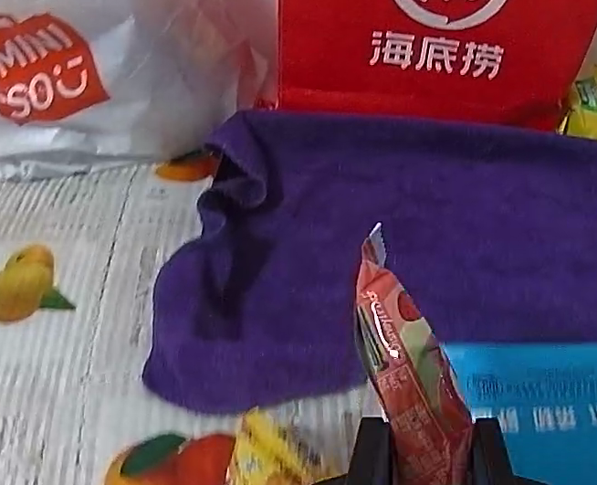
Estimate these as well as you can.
In camera coordinates, the spot at column 517, row 258 has a depth of 14.2 inches.
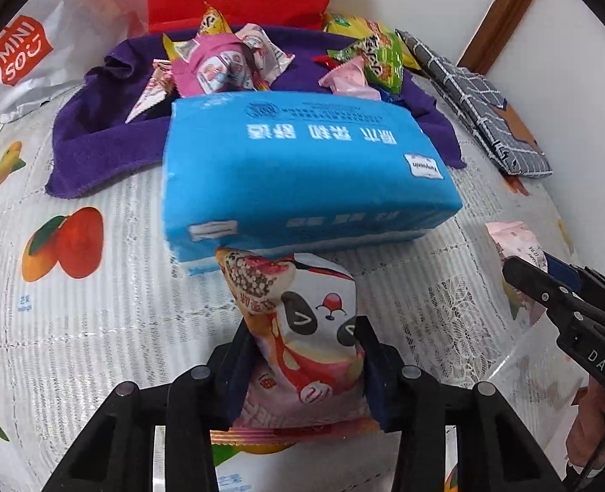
In camera coordinates, the spot at column 233, row 171 has a depth of 3.9 inches.
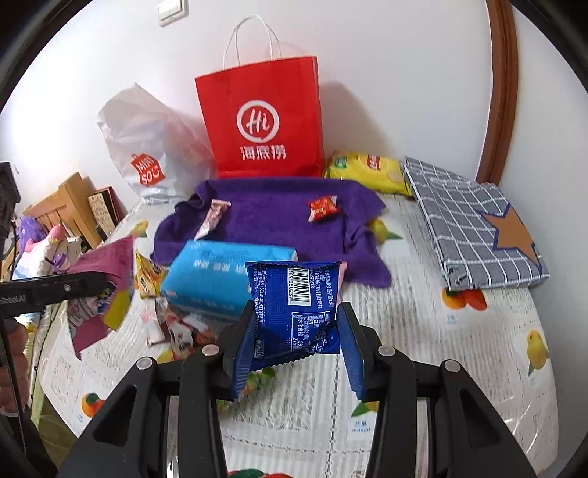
In camera coordinates, the spot at column 246, row 59 has a depth of 14.4 inches.
